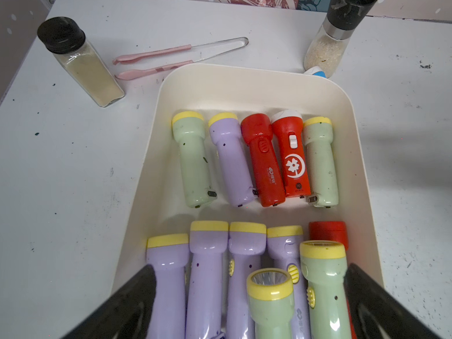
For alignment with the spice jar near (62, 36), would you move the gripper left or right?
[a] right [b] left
b
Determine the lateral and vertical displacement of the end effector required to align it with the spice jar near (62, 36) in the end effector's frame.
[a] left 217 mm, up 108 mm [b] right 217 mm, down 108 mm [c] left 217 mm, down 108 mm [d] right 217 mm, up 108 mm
a
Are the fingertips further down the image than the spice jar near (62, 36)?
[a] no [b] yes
b
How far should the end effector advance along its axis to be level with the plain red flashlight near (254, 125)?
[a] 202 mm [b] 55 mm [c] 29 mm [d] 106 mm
a
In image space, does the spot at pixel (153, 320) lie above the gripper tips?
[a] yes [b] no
b
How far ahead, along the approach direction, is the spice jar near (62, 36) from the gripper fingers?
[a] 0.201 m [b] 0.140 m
a
